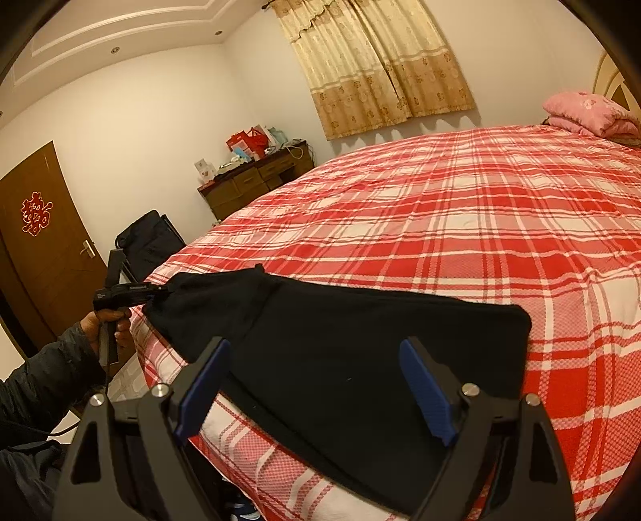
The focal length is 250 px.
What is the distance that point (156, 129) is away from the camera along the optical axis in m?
1.624

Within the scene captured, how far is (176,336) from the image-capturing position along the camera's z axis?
0.291m

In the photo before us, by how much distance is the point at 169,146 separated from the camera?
175.2 centimetres

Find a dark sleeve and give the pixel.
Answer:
[44, 385]

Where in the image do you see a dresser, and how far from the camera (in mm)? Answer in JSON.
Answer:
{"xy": [257, 180], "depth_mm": 1934}

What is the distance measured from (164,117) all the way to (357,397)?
2611 mm

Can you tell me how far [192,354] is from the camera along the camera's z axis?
244mm

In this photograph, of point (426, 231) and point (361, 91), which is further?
point (361, 91)

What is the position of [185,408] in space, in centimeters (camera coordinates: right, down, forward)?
(-4.1, 4.4, 6.3)

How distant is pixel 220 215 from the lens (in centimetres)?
212.3

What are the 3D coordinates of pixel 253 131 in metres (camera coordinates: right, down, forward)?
(-0.619, -1.486, 2.192)

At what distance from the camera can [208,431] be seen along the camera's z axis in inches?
6.43

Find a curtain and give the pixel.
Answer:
(381, 64)

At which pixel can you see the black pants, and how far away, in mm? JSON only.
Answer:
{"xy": [361, 361], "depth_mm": 154}

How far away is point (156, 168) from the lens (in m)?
1.698

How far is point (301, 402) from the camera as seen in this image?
14.7 cm

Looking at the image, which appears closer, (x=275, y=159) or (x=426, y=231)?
(x=426, y=231)

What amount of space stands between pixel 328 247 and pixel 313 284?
10.6cm

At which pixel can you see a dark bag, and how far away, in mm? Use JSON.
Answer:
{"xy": [150, 241], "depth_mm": 1628}

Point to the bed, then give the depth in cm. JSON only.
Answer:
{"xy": [461, 225], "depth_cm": 24.6}

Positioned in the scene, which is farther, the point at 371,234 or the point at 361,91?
the point at 361,91

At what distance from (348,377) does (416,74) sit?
218.2cm

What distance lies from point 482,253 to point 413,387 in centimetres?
16.7
